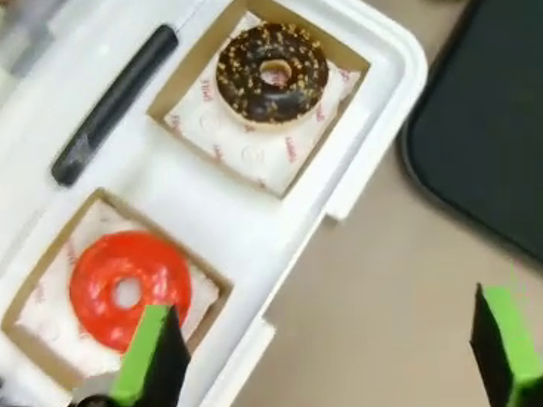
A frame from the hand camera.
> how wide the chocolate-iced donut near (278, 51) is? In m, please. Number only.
0.091
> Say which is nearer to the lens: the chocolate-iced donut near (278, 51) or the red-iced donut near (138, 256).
red-iced donut
